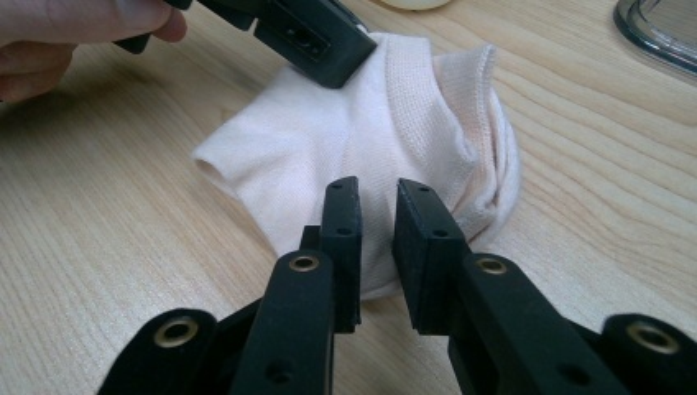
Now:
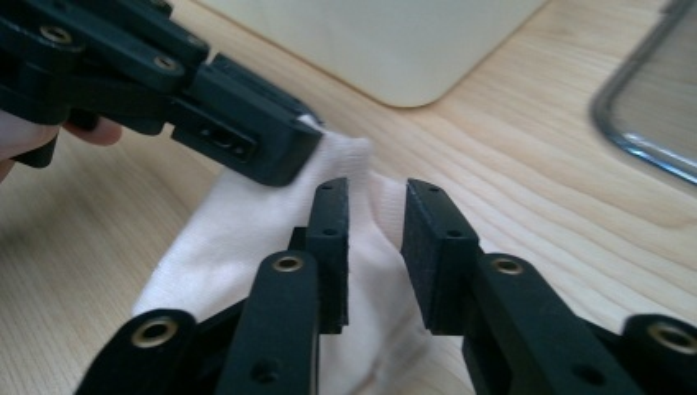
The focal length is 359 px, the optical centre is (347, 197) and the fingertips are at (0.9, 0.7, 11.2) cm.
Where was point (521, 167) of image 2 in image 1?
[536, 67]
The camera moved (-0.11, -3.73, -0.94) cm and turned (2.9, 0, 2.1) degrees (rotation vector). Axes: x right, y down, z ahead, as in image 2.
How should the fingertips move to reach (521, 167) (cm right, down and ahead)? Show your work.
Match in image 1: (536, 67)
Lens distortion: small
Without the rotation = (536, 67) rotated by (-2.9, 0, -2.1) degrees = (528, 81)
Parallax in y = 81 - 167 = -86 px
Pixels from centre = 81 - 197 = -116 px
Depth = (focal length * move down - pixels from centre * move ahead) / parallax = (359 * (-3.73) - (-116) * (-0.94)) / (-86) = (-1339.07 - 109.04) / (-86) = -1448.11 / (-86) = 16.8 cm
Right of the camera = (x - centre x) * depth / focal length = (521 - 347) * 16.8 / 359 = 8.1 cm
Down from the camera = (y - centre y) * depth / focal length = (167 - 197) * 16.8 / 359 = -1.4 cm
From the fingertips = (right, down, depth) - fingertips = (8.1, -1.4, 16.8) - (0.9, 0.7, 11.2) = (7.2, -2.1, 5.6) cm
Between the fingers? no
